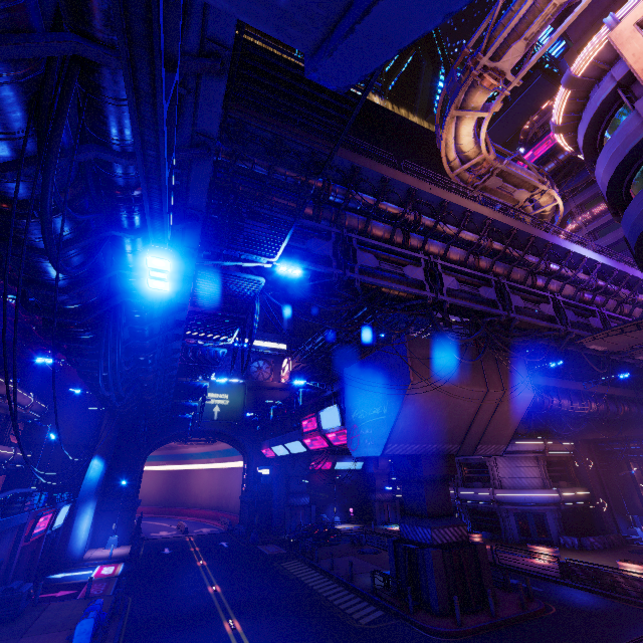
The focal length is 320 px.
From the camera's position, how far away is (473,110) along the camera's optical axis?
17453 mm

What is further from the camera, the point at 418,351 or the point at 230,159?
the point at 418,351

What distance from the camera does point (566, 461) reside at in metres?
34.8

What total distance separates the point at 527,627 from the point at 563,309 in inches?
663

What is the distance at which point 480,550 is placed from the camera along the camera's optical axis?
18125mm

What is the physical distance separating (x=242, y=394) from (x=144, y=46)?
4555cm

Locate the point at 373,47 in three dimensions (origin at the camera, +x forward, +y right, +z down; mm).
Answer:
(916, 147, -780)

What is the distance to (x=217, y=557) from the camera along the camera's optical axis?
28.9m

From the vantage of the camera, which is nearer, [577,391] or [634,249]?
[634,249]

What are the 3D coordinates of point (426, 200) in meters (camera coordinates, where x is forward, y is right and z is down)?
(15.84, 5.17, -5.96)

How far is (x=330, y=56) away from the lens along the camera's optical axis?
3.40ft

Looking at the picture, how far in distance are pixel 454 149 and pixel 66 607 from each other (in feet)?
113

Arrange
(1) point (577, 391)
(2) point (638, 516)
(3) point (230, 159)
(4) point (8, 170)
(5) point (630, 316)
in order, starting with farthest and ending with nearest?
(2) point (638, 516) → (1) point (577, 391) → (5) point (630, 316) → (3) point (230, 159) → (4) point (8, 170)

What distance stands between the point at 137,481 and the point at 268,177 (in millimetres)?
41417

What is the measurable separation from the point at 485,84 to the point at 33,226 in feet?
65.6

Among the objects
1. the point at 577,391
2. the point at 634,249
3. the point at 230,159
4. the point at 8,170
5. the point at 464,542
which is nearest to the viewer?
the point at 8,170

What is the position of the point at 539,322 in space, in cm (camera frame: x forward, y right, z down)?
(1830, 1238, 3)

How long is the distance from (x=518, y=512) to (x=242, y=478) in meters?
33.5

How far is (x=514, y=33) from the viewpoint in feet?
48.1

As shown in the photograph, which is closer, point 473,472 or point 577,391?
point 577,391

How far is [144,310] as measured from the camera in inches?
403

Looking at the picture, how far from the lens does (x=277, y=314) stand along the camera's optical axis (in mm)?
64062

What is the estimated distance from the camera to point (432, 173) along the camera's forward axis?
16516mm
